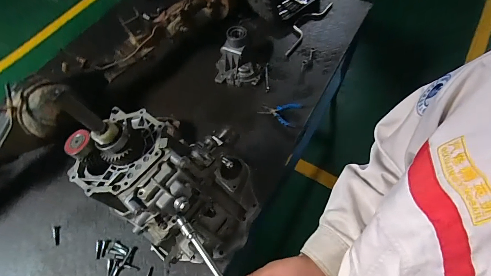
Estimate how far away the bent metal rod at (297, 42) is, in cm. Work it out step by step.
Endpoints: (296, 25), (287, 57)
Physical span ≈ 14.0 cm
Span in the image = √((296 − 287)² + (57 − 25)²) = 33 px
Focal length ≈ 290 px
Depth = focal length × physical span ÷ span in the image = 290 × 14.0 ÷ 33 = 123.0 cm
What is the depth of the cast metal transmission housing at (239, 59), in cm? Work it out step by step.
Endpoints: (238, 25), (238, 87)
Physical span ≈ 22.7 cm
Span in the image = 87 − 25 = 62 px
Depth = focal length × physical span ÷ span in the image = 290 × 22.7 ÷ 62 = 106.2 cm
